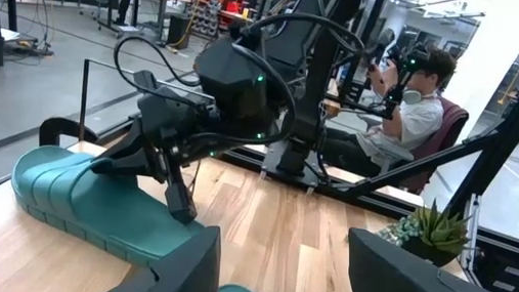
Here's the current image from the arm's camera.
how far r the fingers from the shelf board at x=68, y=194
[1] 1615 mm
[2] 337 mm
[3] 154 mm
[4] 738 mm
2
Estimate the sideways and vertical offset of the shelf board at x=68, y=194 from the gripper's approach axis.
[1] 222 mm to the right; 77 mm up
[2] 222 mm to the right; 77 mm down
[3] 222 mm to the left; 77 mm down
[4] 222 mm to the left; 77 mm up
3
